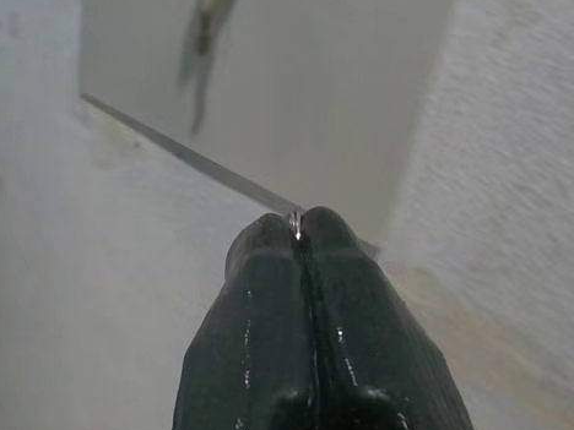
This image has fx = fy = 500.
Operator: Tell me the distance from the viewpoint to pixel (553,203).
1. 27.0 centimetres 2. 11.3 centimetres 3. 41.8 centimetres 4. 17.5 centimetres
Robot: 4
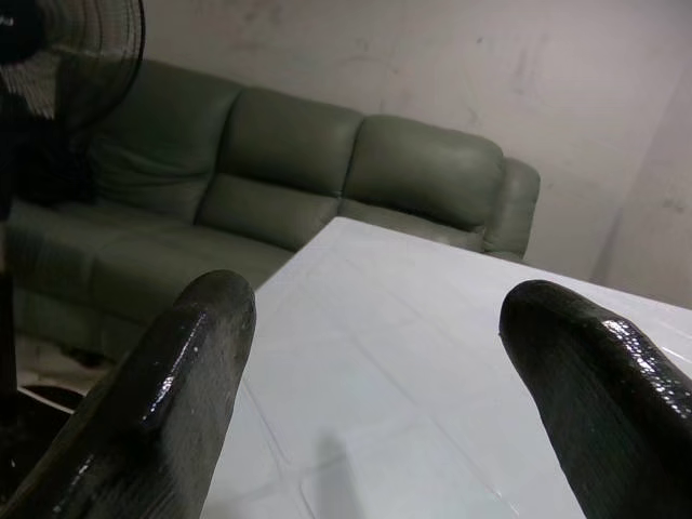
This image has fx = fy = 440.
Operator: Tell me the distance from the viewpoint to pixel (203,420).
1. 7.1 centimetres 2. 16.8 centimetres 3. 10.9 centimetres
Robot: 1
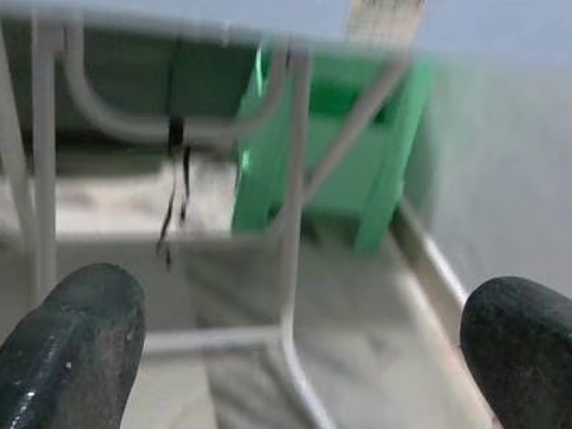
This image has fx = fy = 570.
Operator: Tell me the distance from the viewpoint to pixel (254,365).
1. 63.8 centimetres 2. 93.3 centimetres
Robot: 2
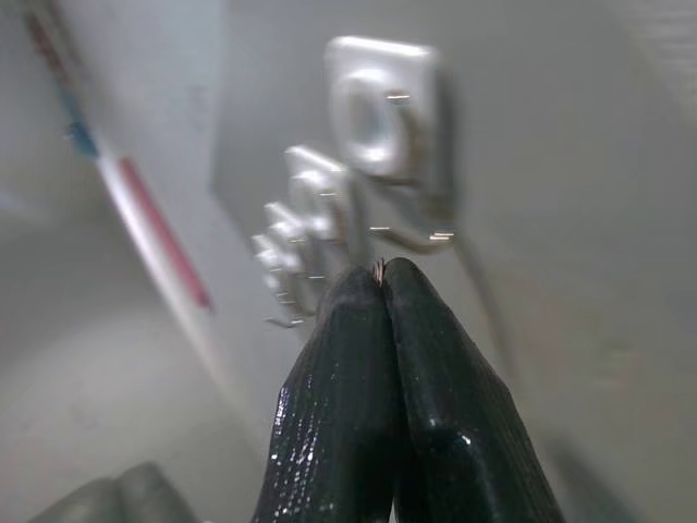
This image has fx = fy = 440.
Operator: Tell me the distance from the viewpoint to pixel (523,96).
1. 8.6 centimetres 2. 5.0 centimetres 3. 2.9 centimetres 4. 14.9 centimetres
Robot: 1
